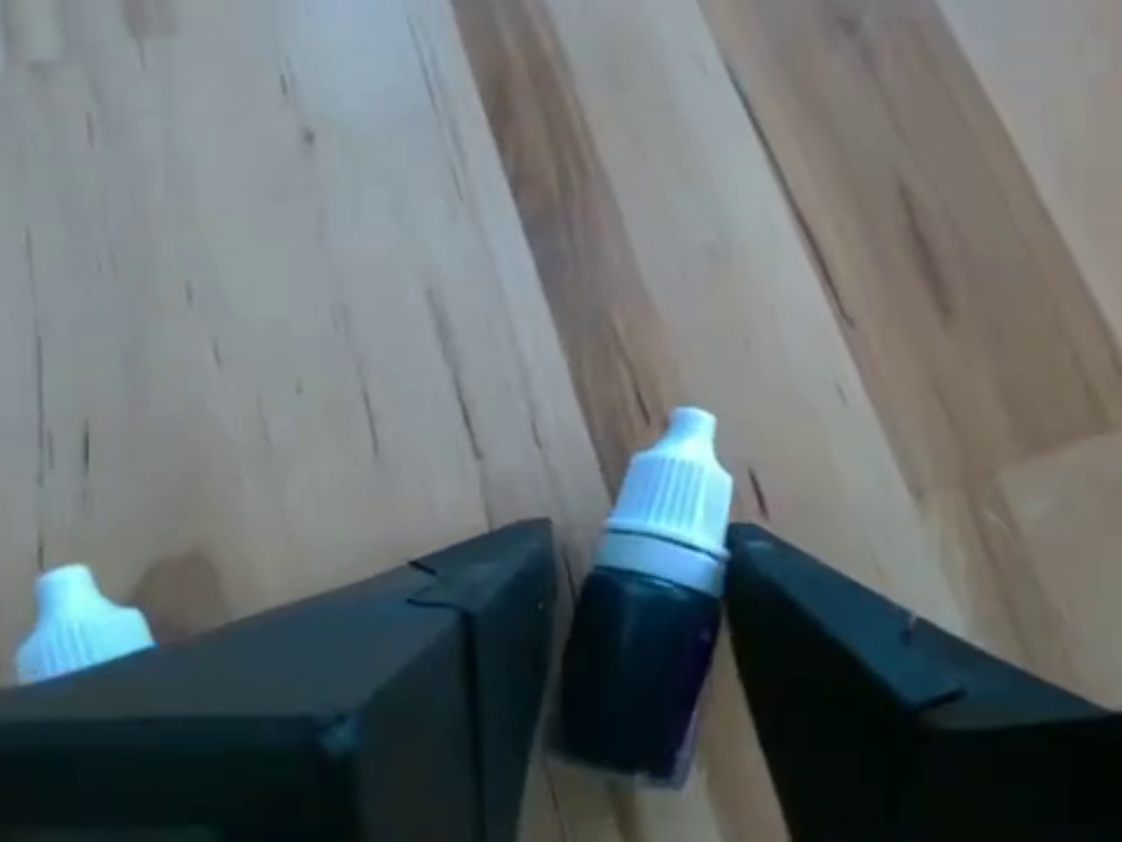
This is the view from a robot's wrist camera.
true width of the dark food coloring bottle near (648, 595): 1.5 cm.
